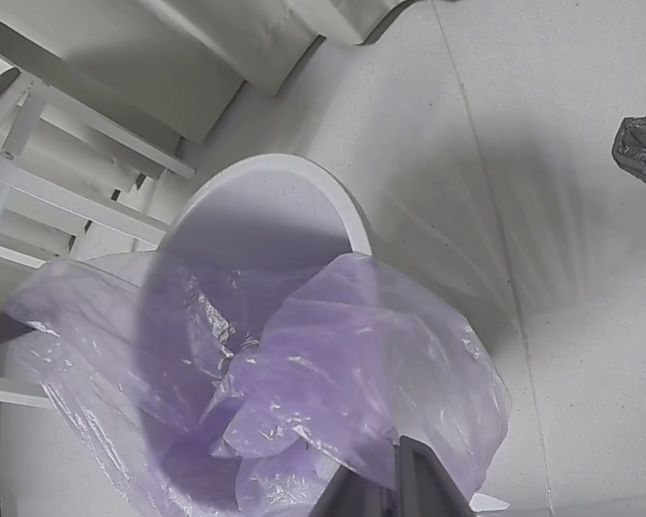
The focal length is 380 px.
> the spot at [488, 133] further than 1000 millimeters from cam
No.
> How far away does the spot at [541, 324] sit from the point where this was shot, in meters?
~0.31 meters.
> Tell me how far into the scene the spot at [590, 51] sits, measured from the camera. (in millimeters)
~342 millimeters.
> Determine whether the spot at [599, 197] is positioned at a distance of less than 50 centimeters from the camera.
Yes.
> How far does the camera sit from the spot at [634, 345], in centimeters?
~25 centimeters.
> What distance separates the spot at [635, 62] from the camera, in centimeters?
~30 centimeters.
